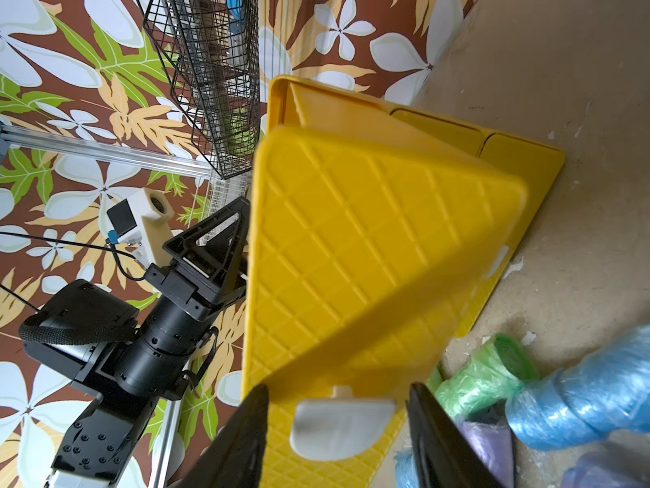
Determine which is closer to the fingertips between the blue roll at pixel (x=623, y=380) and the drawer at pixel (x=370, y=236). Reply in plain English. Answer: The drawer is closer.
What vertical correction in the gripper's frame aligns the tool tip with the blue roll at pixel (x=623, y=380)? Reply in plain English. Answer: It's 3.3 cm down in the gripper's frame.
